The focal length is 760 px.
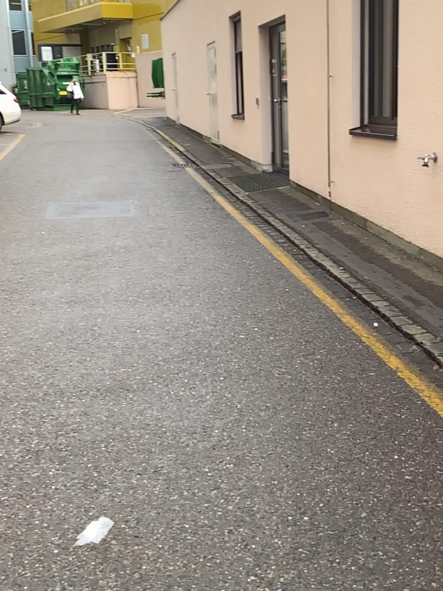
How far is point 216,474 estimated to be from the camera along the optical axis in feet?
10.0

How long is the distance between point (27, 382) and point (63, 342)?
1.69 ft

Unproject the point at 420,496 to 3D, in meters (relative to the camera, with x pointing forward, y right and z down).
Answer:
(2.89, 0.75, 0.75)

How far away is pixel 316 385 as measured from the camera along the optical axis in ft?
12.7

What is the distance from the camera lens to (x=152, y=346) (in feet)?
14.3

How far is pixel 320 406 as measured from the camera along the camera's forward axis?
12.0 ft

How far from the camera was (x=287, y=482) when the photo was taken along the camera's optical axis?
9.84 ft

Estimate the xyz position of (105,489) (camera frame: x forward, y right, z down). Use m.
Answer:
(2.97, -0.44, 0.74)

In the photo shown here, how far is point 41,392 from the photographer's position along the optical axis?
3.82 meters

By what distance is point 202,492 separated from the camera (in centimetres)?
293

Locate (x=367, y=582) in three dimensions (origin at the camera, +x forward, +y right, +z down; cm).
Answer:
(243, 46, 89)

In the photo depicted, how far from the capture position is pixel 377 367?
4092 millimetres

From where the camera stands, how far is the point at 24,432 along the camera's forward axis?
343 centimetres
